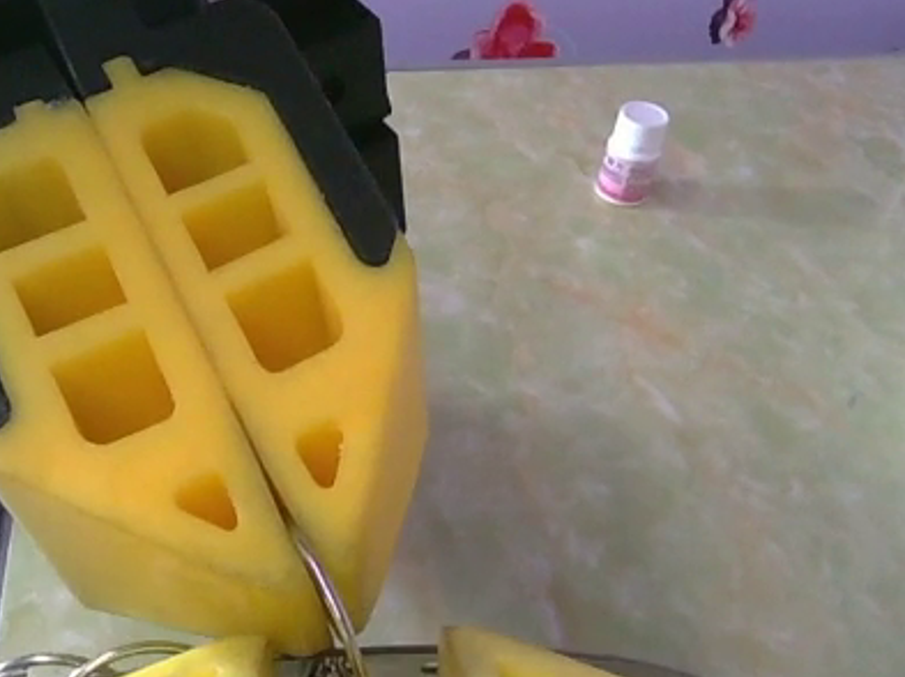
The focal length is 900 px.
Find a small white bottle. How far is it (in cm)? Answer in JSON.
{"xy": [634, 150], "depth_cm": 47.1}
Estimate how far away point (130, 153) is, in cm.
10.1
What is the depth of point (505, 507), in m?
0.349
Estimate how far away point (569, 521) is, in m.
0.345
